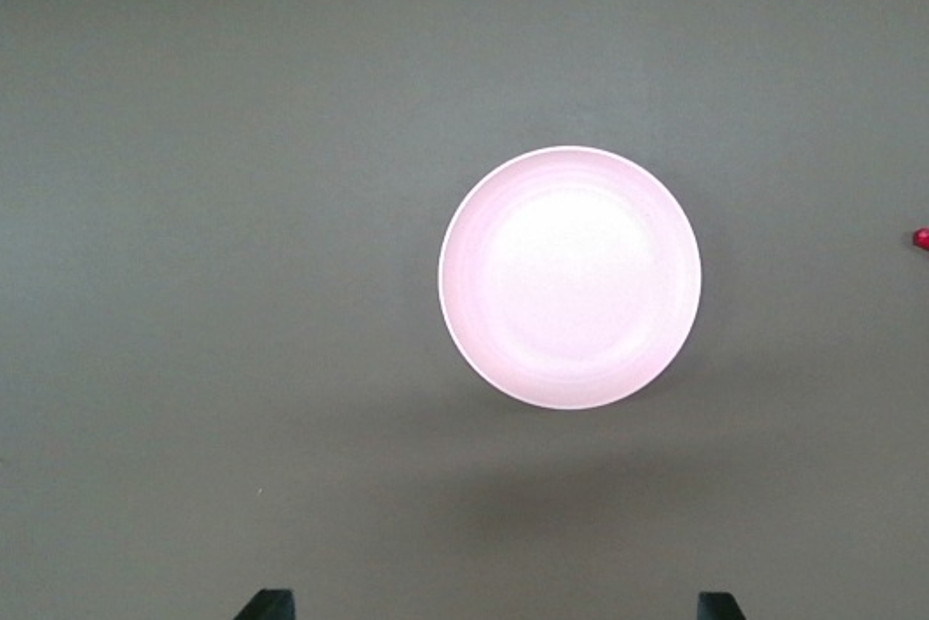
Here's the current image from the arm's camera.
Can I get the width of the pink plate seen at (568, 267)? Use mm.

Somewhere near 195 mm.

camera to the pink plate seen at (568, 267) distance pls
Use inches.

About 20.7 in.

